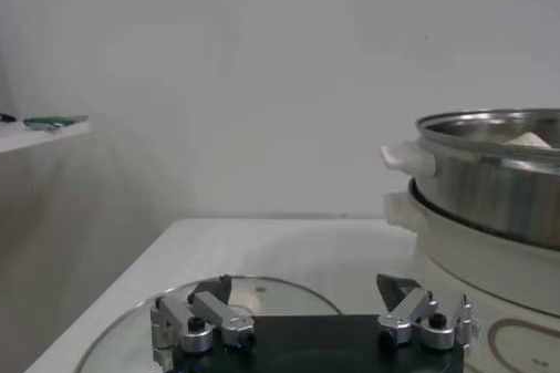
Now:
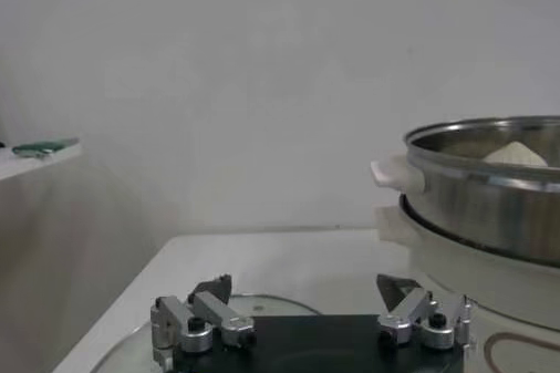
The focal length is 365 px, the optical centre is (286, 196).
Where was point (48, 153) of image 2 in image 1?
[58, 127]
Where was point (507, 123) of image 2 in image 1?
[522, 115]
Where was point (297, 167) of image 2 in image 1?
[305, 154]
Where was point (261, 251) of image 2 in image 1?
[266, 236]
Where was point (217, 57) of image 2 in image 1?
[230, 39]
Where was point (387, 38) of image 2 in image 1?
[403, 26]
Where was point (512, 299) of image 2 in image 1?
[519, 285]
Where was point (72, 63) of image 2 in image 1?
[85, 40]
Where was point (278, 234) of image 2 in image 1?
[283, 220]
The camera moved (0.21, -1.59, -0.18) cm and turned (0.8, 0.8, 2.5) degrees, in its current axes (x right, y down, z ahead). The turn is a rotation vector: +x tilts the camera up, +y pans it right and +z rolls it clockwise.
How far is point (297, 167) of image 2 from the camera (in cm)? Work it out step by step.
In image 1: (305, 154)
Lens distortion: small
With the camera's turn undone = (305, 154) rotated by (-0.8, -0.8, -2.5) degrees = (298, 159)
Shift in y = 159 - 167 = -8 px, too small to triangulate
Estimated depth ≈ 69.2 cm
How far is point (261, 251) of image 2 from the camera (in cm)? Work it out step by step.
In image 1: (266, 236)
Lens distortion: small
With the camera's turn undone = (266, 236) rotated by (-0.8, -0.8, -2.5) degrees = (263, 242)
Shift in y = 242 - 251 = -9 px, too small to triangulate
Estimated depth ≈ 64.7 cm
